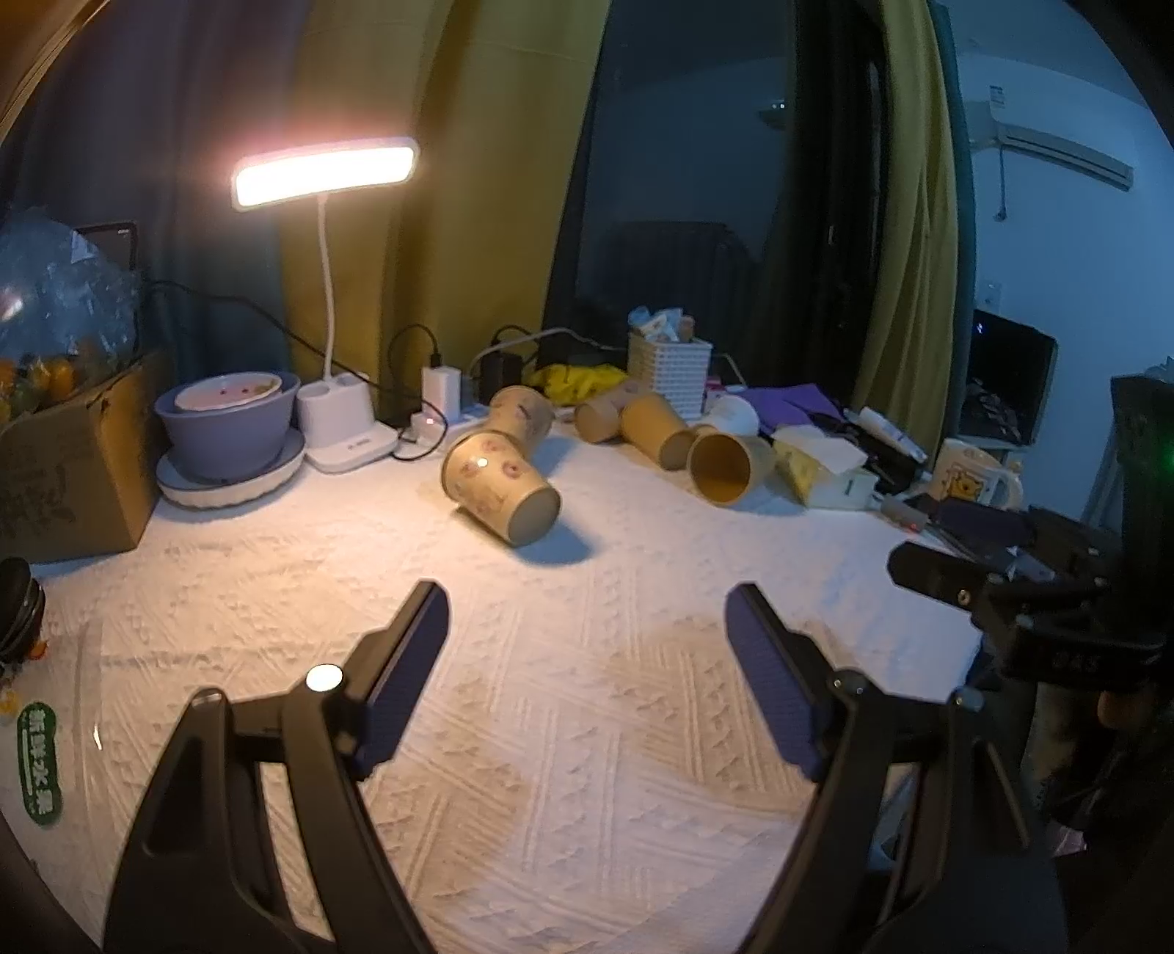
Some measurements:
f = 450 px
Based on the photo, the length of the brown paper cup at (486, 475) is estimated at 101 millimetres.
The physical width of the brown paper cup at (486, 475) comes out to 57 millimetres.
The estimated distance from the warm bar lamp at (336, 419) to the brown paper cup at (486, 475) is 227 millimetres.
